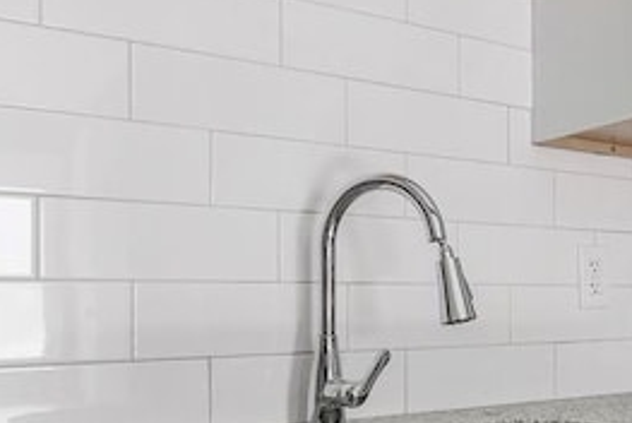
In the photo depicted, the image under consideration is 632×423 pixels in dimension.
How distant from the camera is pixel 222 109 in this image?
1174 millimetres

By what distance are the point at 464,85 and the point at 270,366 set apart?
1.88 feet

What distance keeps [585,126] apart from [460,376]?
1.54ft

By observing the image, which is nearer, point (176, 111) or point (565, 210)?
point (176, 111)

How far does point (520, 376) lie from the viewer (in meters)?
1.35

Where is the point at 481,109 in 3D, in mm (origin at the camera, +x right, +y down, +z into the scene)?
(286, -174, 1378)

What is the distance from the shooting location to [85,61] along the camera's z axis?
1.10m

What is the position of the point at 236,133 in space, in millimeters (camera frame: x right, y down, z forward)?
(-104, -106, 1180)

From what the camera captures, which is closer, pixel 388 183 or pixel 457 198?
pixel 388 183

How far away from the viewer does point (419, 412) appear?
1264 mm

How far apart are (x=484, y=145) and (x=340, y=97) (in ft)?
0.92

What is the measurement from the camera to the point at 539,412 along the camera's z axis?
1254mm

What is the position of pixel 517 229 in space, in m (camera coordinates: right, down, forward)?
(0.35, 0.03, 1.38)

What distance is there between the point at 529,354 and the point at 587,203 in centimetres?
31

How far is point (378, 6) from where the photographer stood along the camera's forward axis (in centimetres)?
130

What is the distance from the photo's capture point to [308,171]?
122cm

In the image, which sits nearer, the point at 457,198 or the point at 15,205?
the point at 15,205

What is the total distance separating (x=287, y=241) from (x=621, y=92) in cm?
57

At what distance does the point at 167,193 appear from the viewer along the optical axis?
1.13 metres

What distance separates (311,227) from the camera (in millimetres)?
1213

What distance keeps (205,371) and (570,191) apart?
740mm
